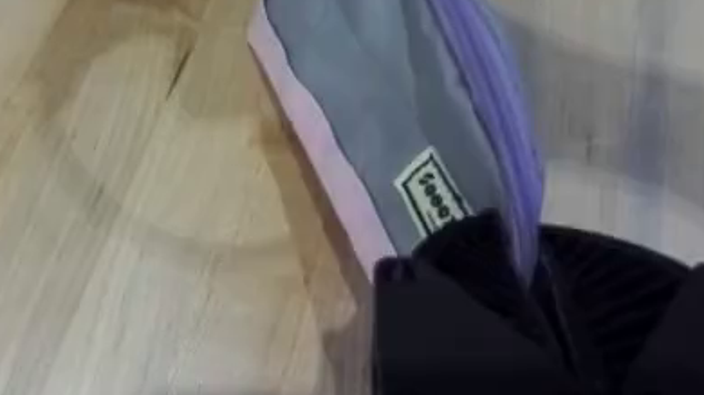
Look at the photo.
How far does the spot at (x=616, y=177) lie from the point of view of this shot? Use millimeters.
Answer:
331
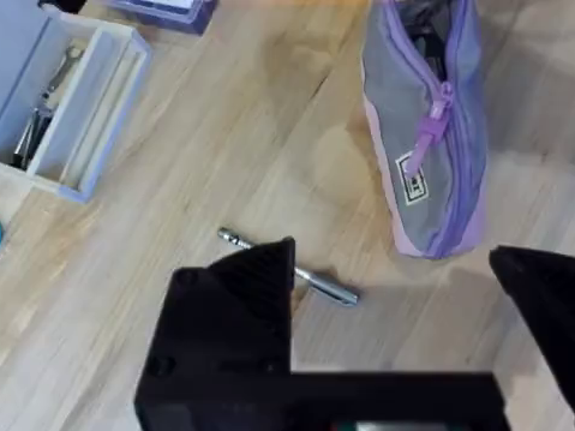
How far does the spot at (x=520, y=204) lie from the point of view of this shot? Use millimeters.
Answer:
362
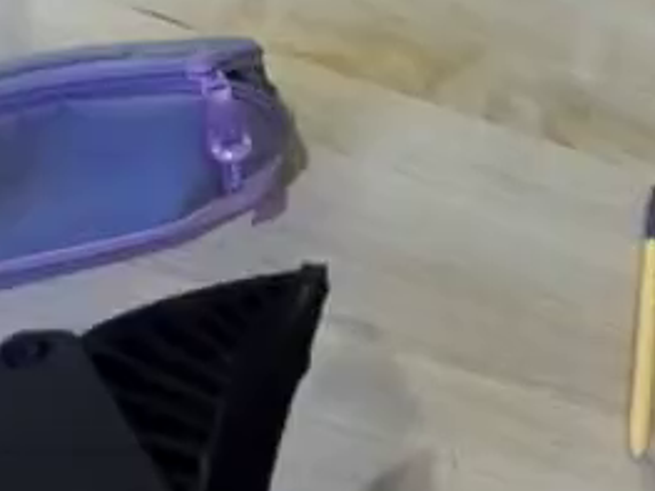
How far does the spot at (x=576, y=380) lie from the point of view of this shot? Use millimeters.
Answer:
445
